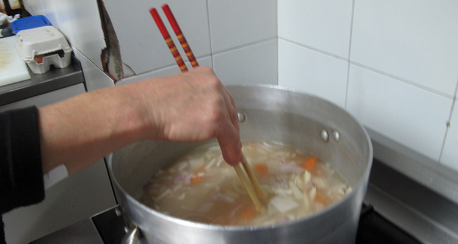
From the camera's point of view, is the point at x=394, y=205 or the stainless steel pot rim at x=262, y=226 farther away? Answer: the point at x=394, y=205
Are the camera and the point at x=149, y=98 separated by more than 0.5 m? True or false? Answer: true
